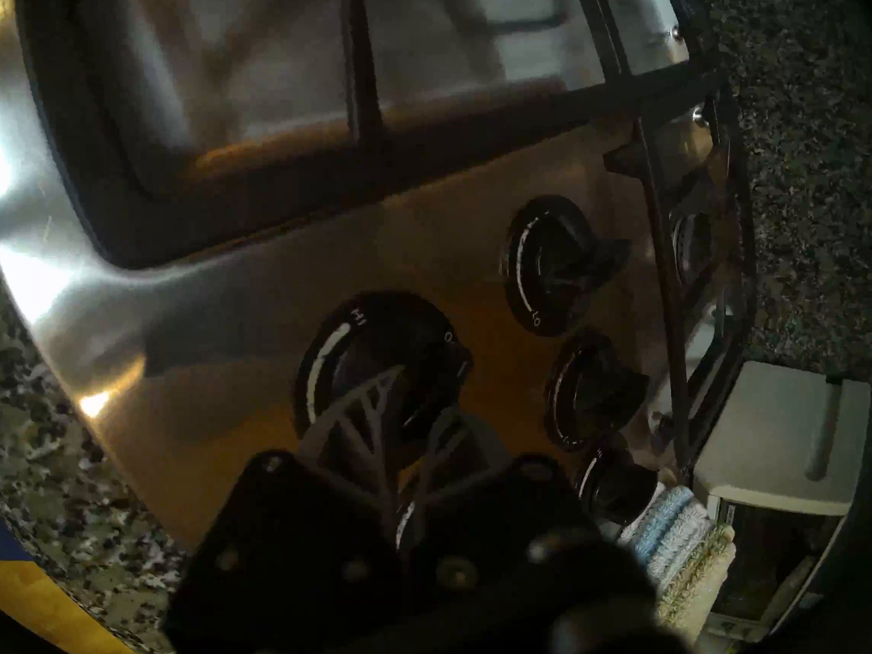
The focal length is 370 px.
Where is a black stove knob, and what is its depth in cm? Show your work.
Location: (554, 260)
Endpoints: (508, 236), (589, 293)
Span in the image = sqrt((589 - 508)^2 + (293 - 236)^2) = 99 px
Actual span: about 4.1 cm
Distance from the camera = focal length * actual span / span in the image = 370 * 4.1 / 99 = 15.3 cm
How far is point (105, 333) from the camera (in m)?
0.089
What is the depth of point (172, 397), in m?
0.099
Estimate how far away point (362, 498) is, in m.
0.068
